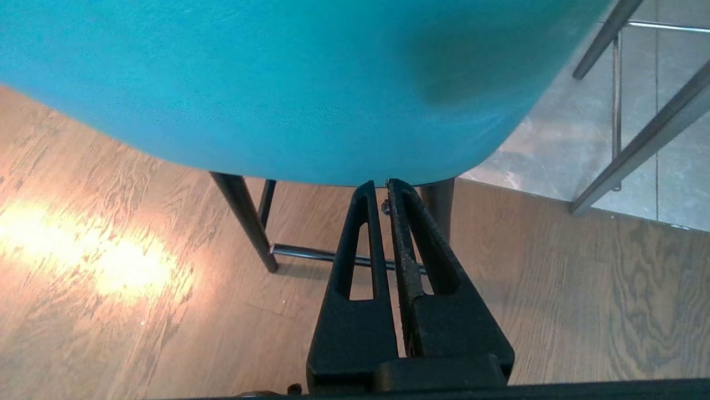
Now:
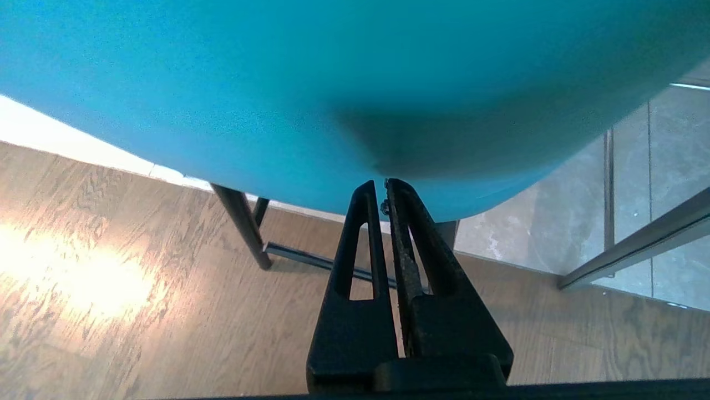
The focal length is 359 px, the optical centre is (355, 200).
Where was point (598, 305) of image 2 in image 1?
[606, 227]
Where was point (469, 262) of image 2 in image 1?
[488, 192]
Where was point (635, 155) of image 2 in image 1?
[643, 100]
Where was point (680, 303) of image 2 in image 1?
[682, 224]
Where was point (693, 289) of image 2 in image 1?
[695, 213]
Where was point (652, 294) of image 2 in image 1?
[657, 218]
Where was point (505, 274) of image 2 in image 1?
[521, 201]
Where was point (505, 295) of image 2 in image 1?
[521, 219]
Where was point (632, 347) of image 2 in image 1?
[638, 262]
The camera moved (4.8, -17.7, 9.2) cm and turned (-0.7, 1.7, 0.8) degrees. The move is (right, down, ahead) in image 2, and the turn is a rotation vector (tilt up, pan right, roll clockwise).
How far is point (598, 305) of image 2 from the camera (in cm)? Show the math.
In image 1: (606, 227)
Lens distortion: small
With the camera's turn undone = (606, 227) rotated by (0.7, -1.7, -0.8) degrees = (591, 219)
Shift in y = 219 - 305 = -86 px
Pixels from centre = 219 - 200 = 19 px
Depth = (focal length * move down - pixels from centre * move ahead) / shift = (359 * (-17.7) - 19 * 9.2) / (-86) = (-6354.3 - 174.8) / (-86) = -6529.1 / (-86) = 75.9 cm
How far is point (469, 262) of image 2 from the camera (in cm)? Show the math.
In image 1: (488, 192)
Lens distortion: small
With the camera's turn undone = (488, 192) rotated by (0.7, -1.7, -0.8) degrees = (476, 186)
Shift in y = 186 - 262 = -76 px
Pixels from centre = 186 - 200 = -14 px
Depth = (focal length * move down - pixels from centre * move ahead) / shift = (359 * (-17.7) - (-14) * 9.2) / (-76) = (-6354.3 - (-128.8)) / (-76) = -6225.5 / (-76) = 81.9 cm
